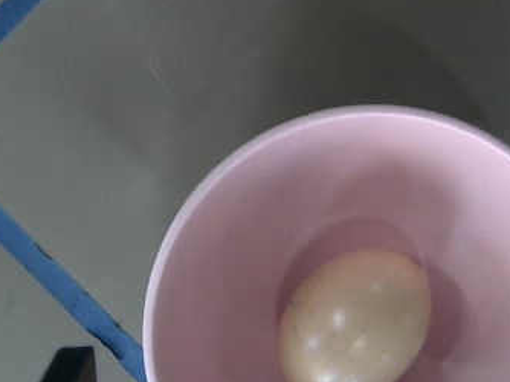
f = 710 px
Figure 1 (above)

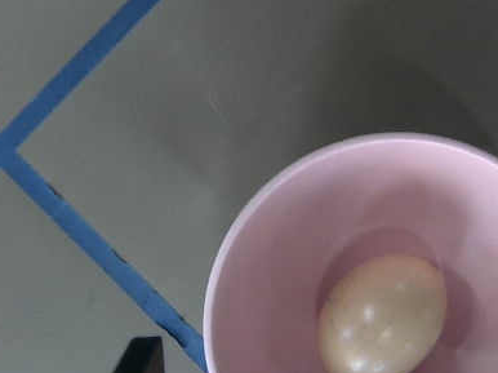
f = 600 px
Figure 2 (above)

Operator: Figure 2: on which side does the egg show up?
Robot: right
